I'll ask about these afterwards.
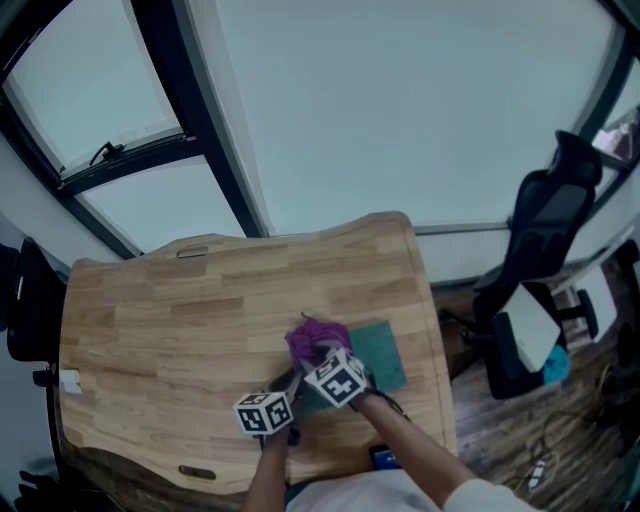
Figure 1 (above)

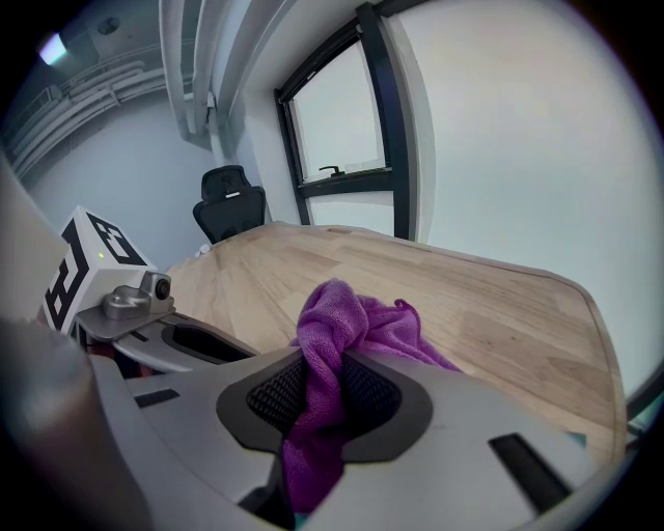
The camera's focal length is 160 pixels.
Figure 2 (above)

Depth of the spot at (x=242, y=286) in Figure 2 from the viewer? About 0.312 m.
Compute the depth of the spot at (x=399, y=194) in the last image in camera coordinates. About 0.585 m.
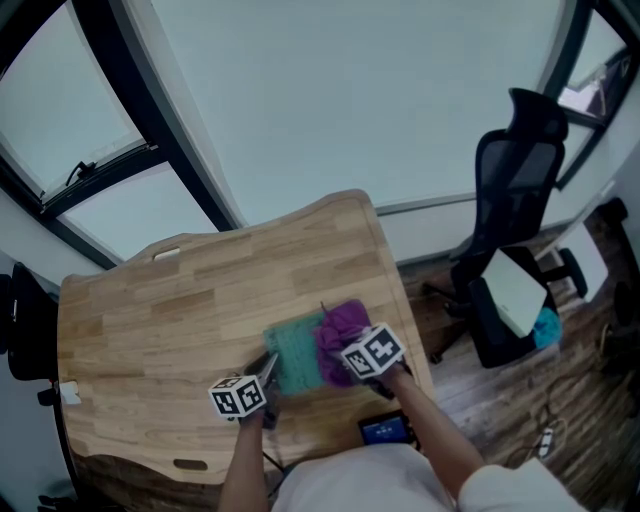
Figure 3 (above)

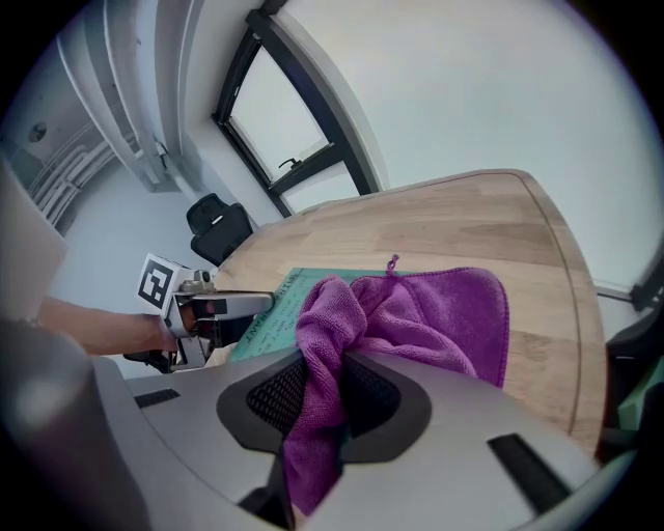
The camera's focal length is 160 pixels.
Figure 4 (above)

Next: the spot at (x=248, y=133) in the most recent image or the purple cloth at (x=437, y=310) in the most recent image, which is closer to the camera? The purple cloth at (x=437, y=310) in the most recent image.
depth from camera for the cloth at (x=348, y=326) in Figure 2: About 0.096 m.
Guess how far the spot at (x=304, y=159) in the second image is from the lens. About 1.035 m.
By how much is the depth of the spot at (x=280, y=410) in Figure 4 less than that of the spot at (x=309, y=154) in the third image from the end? 0.913 m.
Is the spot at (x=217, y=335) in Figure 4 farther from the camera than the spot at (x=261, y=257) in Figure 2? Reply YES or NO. NO.
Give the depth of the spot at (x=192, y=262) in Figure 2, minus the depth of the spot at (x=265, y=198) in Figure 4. -0.638 m.
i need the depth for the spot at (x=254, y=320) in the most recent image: About 0.206 m.
